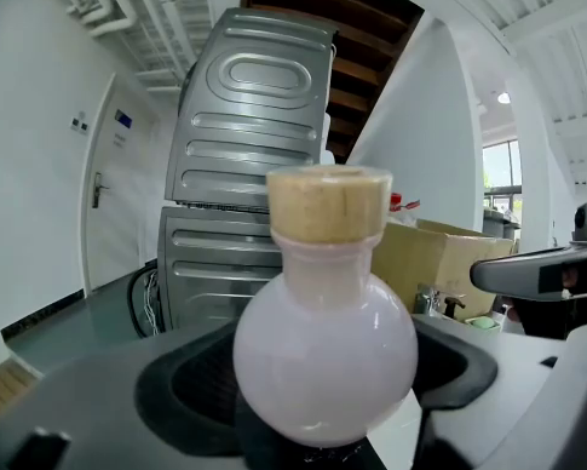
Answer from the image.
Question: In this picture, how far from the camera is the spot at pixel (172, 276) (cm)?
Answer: 52.8 cm

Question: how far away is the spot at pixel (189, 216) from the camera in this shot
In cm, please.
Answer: 51.8 cm

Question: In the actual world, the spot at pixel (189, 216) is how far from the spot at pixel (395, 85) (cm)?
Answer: 188.6 cm

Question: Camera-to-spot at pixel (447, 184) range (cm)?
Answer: 79.0 cm

